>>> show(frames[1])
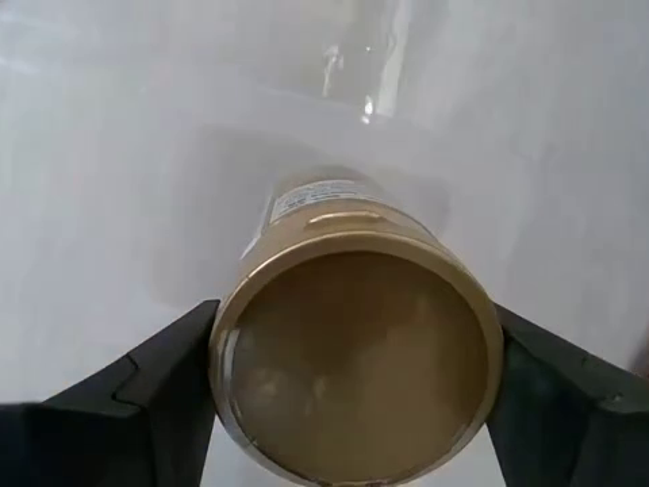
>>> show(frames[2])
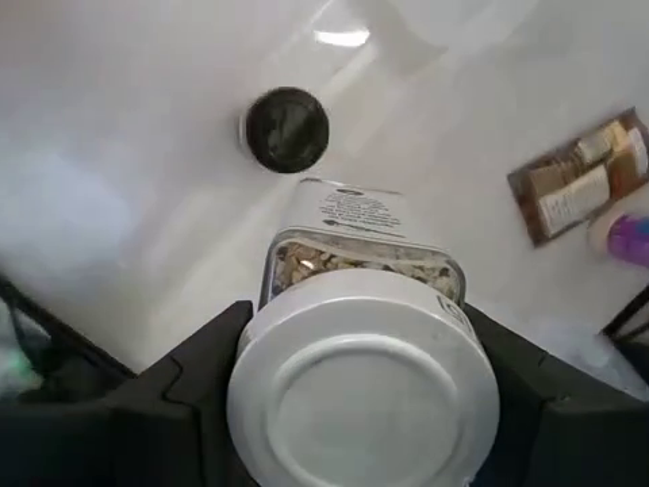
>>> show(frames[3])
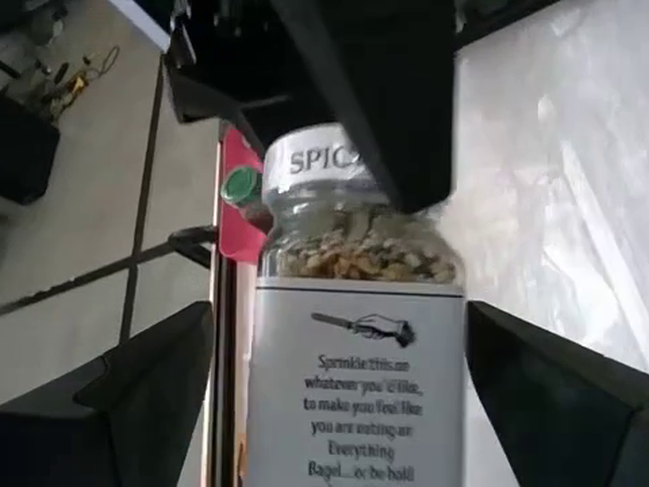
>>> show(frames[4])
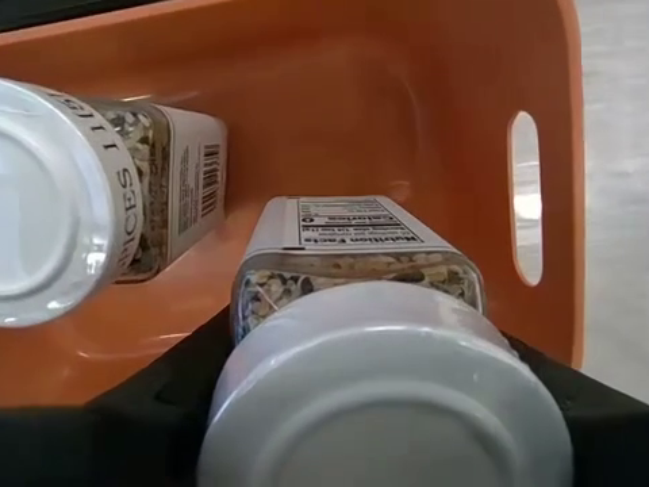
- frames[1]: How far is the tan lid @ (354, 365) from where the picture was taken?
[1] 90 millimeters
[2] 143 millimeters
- [1]
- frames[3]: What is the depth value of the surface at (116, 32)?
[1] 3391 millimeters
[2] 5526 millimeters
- [1]
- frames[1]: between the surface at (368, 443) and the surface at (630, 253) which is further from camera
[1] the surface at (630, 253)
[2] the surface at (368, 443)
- [1]
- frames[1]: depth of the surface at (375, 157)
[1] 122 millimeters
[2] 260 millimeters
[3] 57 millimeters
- [2]
